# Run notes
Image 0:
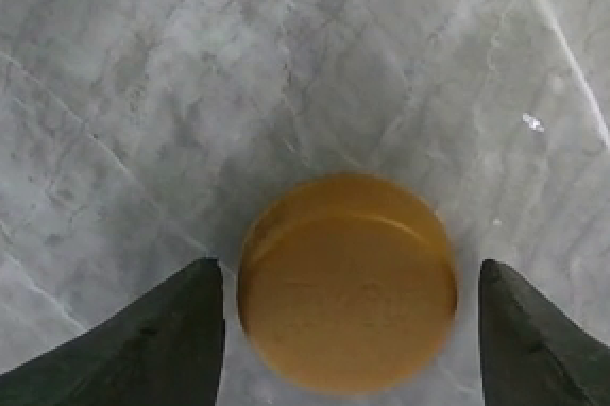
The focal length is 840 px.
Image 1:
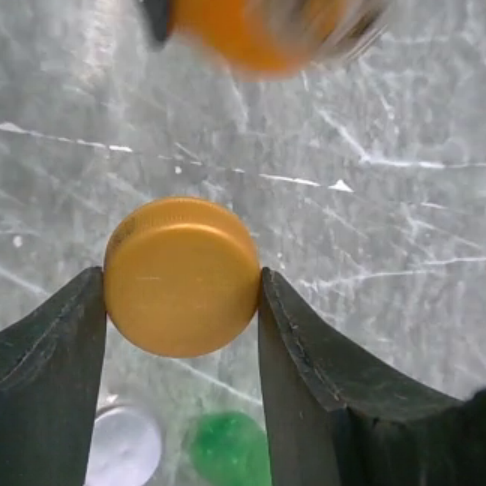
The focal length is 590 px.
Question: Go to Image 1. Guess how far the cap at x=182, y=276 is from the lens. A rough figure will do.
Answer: approx. 14 centimetres

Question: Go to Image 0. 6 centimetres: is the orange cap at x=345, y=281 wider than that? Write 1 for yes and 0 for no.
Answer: 0

